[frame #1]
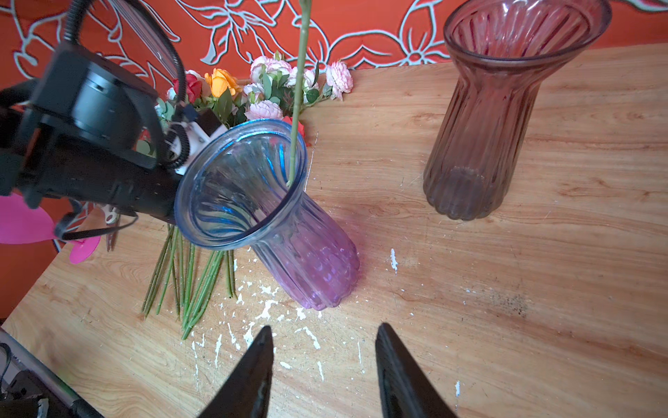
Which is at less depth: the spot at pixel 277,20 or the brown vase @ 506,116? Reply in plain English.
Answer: In the depth comparison of the spot at pixel 277,20 and the brown vase @ 506,116, the closer one is the brown vase @ 506,116.
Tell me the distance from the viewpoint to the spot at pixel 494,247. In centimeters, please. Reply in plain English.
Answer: The camera's distance to the spot at pixel 494,247 comes out to 29.8 centimeters.
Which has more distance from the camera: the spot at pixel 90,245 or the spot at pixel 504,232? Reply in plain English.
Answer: From the camera's viewpoint, the farther of the spot at pixel 504,232 and the spot at pixel 90,245 is the spot at pixel 90,245.
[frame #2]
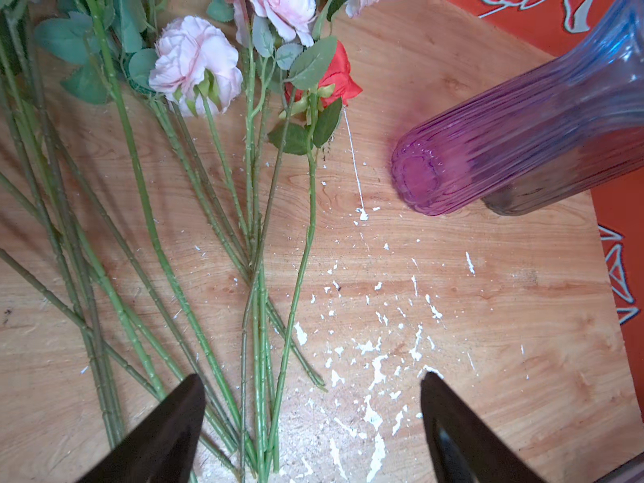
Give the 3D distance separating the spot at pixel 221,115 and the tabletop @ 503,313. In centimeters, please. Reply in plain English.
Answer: The straight-line distance between the spot at pixel 221,115 and the tabletop @ 503,313 is 43.1 centimeters.
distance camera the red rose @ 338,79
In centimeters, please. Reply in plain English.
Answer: In camera coordinates, the red rose @ 338,79 has a depth of 26.8 centimeters.
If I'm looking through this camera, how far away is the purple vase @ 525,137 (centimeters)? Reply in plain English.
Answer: In camera coordinates, the purple vase @ 525,137 has a depth of 23.5 centimeters.
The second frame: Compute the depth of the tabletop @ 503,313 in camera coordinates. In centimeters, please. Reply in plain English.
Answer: The z-distance from the camera to the tabletop @ 503,313 is 39.3 centimeters.
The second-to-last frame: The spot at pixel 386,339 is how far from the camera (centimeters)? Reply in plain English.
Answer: Relative to the camera, the spot at pixel 386,339 sits at a depth of 8.8 centimeters.
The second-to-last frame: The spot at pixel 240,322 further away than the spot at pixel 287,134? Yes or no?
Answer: Yes.
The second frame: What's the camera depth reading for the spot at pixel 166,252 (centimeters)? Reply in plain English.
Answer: The depth of the spot at pixel 166,252 is 22.2 centimeters.
